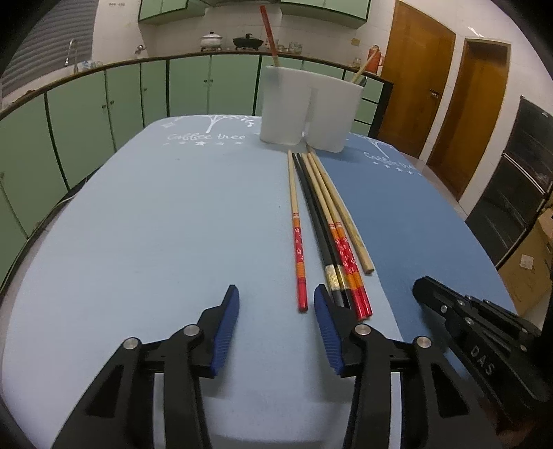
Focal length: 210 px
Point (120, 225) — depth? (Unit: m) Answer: 0.150 m
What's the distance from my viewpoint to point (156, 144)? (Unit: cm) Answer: 27.1 cm
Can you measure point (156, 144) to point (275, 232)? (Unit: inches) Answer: 10.0 in
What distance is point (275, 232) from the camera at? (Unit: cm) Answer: 17.0 cm
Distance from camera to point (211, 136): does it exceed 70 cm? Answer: nope
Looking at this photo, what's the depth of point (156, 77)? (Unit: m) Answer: 1.293 m
